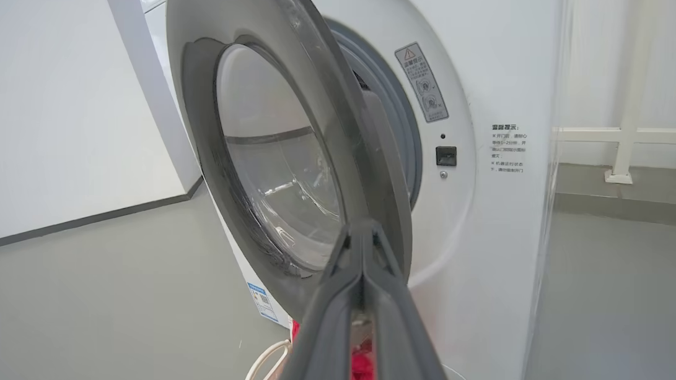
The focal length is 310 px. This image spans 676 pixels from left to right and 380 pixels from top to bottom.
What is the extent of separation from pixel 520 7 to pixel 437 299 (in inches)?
13.26

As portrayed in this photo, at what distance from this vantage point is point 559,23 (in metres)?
0.22

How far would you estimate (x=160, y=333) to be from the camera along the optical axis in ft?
2.73

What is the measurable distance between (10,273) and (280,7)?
1.82 meters

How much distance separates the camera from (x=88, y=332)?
891 millimetres

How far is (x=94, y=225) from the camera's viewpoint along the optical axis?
5.214 ft

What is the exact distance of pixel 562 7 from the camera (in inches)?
8.36

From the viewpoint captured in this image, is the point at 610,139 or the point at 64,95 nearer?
the point at 610,139

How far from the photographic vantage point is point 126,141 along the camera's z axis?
136.6 cm

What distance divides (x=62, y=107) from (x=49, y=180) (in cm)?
34.5

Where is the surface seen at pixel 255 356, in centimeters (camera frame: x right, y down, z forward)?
(-18.6, 37.6, 70.8)

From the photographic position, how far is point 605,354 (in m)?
0.54

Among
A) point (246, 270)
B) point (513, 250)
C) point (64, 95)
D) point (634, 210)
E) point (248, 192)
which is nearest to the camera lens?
point (513, 250)

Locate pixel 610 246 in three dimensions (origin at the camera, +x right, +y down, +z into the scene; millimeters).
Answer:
(728, 153, 777)

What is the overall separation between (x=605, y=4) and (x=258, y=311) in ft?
4.24

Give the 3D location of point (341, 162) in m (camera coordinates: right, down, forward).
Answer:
(0.002, -0.017, 0.186)

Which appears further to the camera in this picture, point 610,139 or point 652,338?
point 610,139

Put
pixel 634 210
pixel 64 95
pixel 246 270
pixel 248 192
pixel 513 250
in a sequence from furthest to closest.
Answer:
pixel 64 95 > pixel 634 210 > pixel 246 270 > pixel 248 192 > pixel 513 250

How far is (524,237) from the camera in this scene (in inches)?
11.69

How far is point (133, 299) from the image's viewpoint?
98.8 cm

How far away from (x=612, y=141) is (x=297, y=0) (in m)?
1.13

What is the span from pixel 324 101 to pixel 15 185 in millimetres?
1827

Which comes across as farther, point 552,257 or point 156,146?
point 156,146
